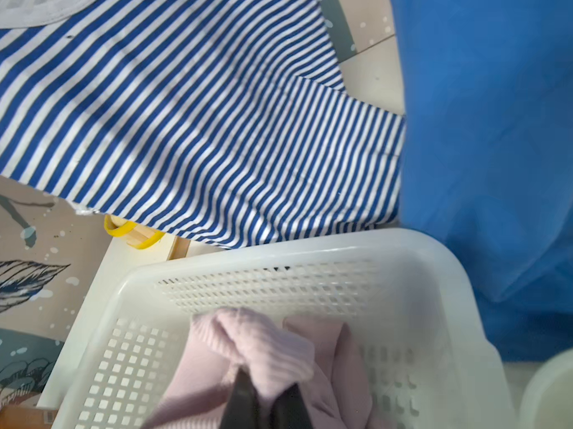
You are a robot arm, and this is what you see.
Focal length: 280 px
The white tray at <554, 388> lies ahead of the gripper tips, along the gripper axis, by 2.4 cm.
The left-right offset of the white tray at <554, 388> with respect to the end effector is 14.4 cm right.
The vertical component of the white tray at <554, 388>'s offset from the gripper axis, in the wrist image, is 5.2 cm down.
